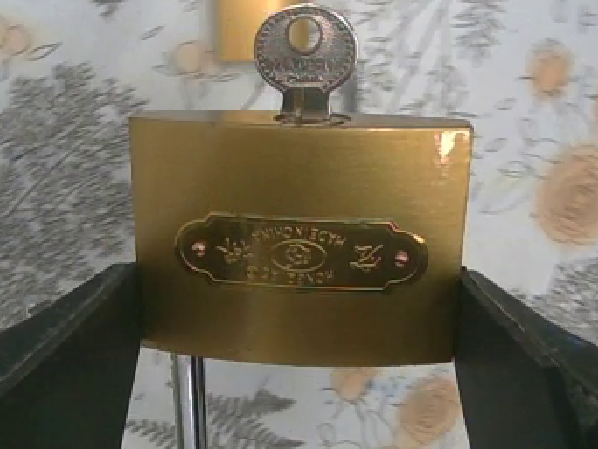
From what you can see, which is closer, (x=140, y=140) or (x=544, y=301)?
(x=140, y=140)

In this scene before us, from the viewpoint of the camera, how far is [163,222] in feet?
0.45

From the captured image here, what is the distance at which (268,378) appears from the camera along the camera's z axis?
0.853ft

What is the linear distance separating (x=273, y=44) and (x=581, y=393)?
3.45 inches

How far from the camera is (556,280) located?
28.2 centimetres

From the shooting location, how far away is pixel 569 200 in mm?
273

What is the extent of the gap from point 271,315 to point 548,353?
5.8 centimetres

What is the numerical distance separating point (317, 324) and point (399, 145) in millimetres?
39

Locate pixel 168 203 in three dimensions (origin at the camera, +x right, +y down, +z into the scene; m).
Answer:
(-0.025, -0.004, 0.134)

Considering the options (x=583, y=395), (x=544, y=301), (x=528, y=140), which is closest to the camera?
(x=583, y=395)

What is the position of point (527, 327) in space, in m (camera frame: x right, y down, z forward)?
(0.035, 0.016, 0.107)

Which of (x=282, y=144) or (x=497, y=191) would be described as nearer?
(x=282, y=144)

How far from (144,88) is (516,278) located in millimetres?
163

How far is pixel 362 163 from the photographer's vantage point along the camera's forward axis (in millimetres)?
127

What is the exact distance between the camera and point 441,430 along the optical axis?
0.948ft

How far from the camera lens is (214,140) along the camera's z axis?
0.13 meters

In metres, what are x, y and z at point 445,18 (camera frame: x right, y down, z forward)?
(0.051, -0.072, 0.238)

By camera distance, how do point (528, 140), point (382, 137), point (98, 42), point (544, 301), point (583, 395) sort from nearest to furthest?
point (583, 395) < point (382, 137) < point (98, 42) < point (528, 140) < point (544, 301)

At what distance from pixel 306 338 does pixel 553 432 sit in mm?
60

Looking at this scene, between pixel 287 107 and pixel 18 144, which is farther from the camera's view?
pixel 18 144

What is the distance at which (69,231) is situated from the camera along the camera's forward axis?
0.739 feet

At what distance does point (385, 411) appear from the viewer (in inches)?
10.96
